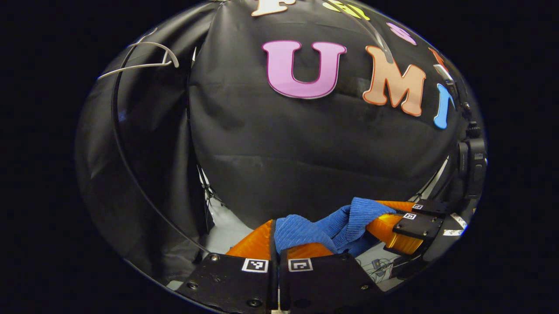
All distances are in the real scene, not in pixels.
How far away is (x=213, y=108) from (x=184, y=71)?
279mm

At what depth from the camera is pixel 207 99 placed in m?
0.52

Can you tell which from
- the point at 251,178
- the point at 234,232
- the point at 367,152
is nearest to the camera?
the point at 367,152

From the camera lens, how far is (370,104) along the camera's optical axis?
423 millimetres

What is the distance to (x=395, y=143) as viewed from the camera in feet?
1.52

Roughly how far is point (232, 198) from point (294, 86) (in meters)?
0.70

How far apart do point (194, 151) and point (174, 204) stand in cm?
33.4

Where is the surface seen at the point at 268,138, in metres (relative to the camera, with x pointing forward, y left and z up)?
(0.564, 0.043, 0.089)

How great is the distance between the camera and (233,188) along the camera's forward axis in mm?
699

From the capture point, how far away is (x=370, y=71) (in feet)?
1.17

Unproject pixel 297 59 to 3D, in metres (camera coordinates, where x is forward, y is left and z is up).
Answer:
(0.406, -0.071, 0.430)

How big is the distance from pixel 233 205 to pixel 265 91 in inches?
27.94

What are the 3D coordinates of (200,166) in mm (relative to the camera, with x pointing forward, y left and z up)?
(706, 447, -56)

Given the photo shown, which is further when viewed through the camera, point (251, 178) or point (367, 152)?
point (251, 178)

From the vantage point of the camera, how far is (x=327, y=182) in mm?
601

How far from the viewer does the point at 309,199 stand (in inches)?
25.98

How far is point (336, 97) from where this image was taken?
1.473 ft

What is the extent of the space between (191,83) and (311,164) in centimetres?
72.2

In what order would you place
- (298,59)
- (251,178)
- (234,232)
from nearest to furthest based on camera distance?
(298,59)
(251,178)
(234,232)

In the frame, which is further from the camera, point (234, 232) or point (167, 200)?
point (234, 232)

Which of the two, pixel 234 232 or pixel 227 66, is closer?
pixel 227 66

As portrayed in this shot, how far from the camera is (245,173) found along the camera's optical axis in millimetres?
644
